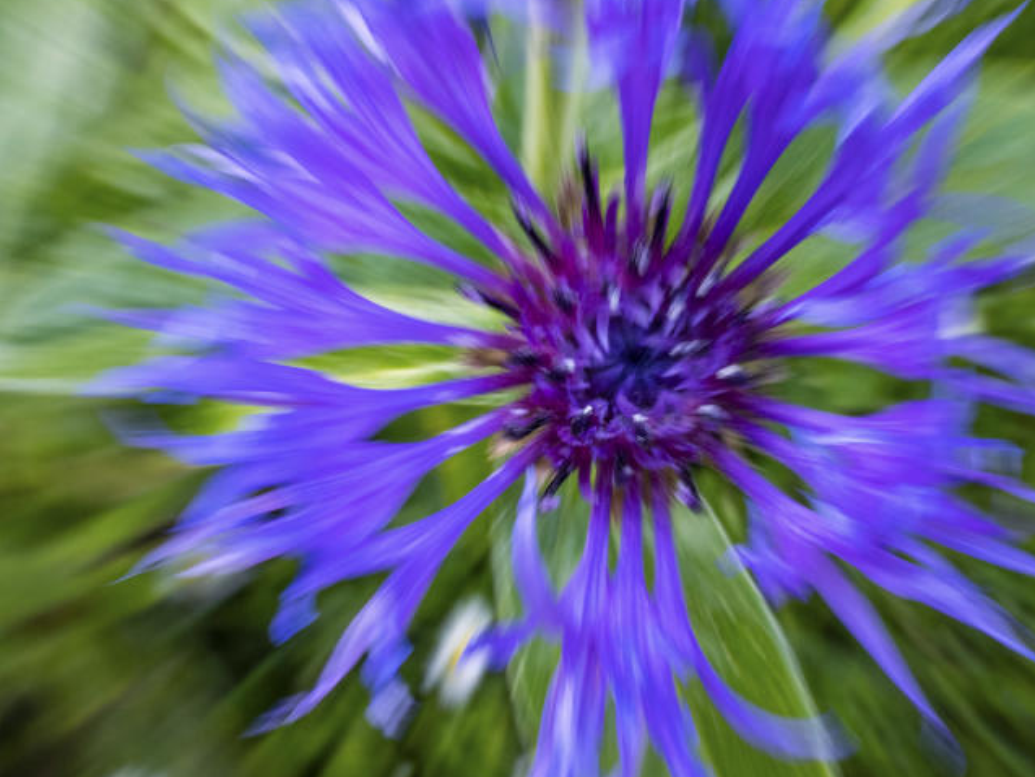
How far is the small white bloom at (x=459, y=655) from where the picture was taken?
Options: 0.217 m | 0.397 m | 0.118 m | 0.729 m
0.118 m
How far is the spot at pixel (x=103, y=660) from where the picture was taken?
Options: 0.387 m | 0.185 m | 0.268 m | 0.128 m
0.128 m
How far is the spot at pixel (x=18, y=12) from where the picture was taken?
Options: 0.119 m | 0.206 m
0.119 m
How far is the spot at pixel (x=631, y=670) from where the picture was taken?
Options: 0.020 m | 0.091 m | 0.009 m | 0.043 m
0.091 m
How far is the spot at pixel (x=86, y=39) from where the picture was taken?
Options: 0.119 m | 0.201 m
0.119 m
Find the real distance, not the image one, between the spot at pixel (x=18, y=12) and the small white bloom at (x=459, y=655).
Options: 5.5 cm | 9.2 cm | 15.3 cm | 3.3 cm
9.2 cm
